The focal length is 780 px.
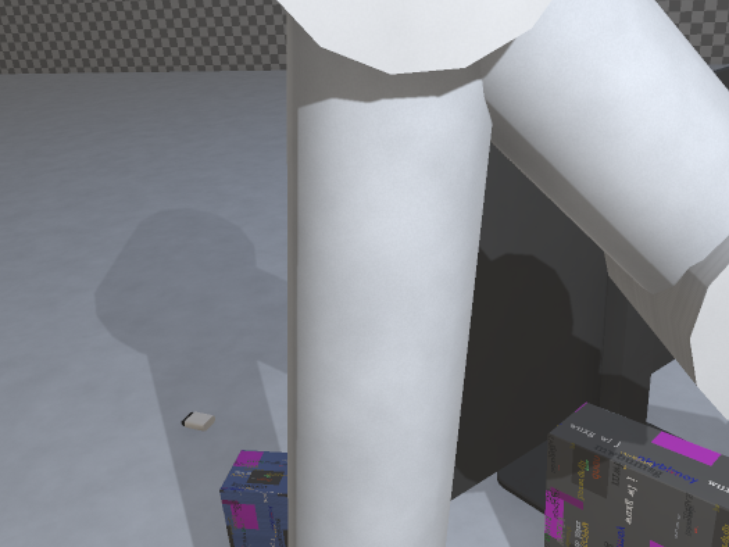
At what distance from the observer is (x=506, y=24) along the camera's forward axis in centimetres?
22.9

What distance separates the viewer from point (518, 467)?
916mm

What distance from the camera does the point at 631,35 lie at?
0.258 meters

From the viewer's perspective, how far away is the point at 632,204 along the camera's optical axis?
28.6cm

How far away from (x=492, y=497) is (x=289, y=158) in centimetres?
68.8

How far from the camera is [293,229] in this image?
29.6 cm

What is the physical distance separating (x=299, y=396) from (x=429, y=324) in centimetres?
6.6

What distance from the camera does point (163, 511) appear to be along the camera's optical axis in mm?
907

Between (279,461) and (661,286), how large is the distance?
1.868 ft

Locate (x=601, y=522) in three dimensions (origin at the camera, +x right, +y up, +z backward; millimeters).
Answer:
(196, -205, -634)

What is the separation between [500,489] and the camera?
89.7 centimetres

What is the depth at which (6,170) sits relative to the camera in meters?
2.396

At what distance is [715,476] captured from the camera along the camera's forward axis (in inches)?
22.74

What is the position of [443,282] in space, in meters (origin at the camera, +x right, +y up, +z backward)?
(0.029, -0.003, -0.286)

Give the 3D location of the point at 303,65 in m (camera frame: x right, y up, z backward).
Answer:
(-0.020, 0.069, -0.264)
